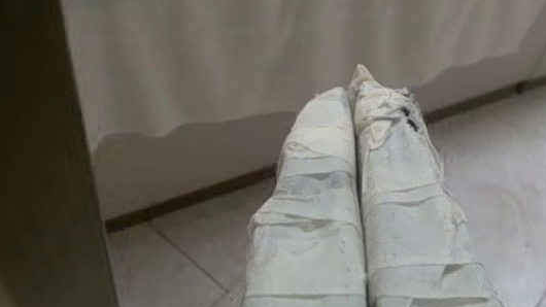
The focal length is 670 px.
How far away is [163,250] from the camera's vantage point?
3.092 feet

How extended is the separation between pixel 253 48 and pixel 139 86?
0.434 feet

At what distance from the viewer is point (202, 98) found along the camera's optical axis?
0.770 meters

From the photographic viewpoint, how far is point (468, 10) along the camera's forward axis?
87.0 centimetres

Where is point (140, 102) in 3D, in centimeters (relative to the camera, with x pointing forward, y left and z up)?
(72.8, 14.4, 5.6)

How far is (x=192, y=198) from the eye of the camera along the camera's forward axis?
0.970 m

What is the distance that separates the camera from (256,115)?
0.855m

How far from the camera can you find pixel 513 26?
3.128 feet

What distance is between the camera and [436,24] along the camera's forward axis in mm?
861

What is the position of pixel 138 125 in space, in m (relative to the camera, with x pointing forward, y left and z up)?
(0.756, 0.152, 0.032)

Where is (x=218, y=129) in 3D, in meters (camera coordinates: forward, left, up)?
(0.848, 0.069, 0.031)

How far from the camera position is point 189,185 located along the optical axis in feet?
3.044

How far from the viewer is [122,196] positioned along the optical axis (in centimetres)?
87.5
